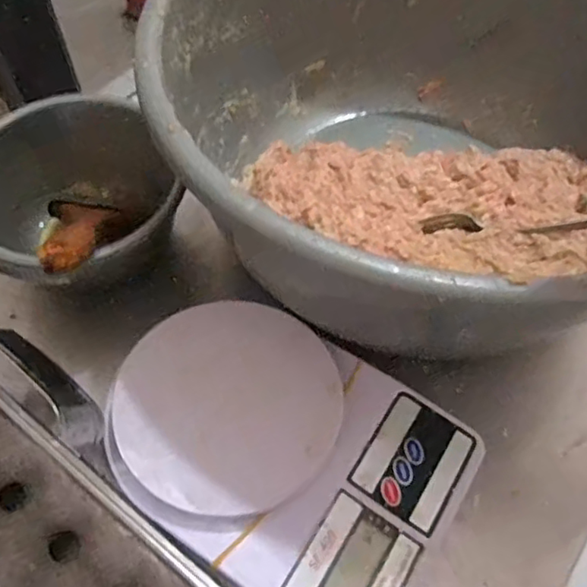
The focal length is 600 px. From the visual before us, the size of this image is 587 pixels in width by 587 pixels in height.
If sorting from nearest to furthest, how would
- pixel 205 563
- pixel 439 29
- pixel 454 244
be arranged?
pixel 205 563 < pixel 454 244 < pixel 439 29

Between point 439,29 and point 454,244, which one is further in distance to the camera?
point 439,29

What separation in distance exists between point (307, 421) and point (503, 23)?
38.0 centimetres

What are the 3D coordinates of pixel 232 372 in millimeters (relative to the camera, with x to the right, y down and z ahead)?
(-37, 49, 367)

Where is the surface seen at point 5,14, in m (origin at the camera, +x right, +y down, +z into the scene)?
(-0.603, -0.584, 1.238)

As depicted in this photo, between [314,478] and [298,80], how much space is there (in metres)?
0.342

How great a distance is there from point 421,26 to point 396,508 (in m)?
0.403

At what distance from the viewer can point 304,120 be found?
538mm

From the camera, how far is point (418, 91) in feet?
1.785

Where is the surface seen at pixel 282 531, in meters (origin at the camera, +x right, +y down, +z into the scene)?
(-0.006, 0.130, 0.328)

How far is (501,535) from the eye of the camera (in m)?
0.360

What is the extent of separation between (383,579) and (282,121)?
36.7cm

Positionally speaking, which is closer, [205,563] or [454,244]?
[205,563]

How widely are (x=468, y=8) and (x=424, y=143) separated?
12.0 centimetres

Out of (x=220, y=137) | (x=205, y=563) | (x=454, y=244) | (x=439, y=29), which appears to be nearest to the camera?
(x=205, y=563)

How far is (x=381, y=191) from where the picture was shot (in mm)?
429

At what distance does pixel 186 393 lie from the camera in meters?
0.355

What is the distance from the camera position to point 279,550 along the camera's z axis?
1.065ft

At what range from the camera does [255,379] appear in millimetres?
368

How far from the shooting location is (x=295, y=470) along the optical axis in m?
0.344

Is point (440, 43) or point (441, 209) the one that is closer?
point (441, 209)

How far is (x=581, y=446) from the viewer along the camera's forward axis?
387 millimetres
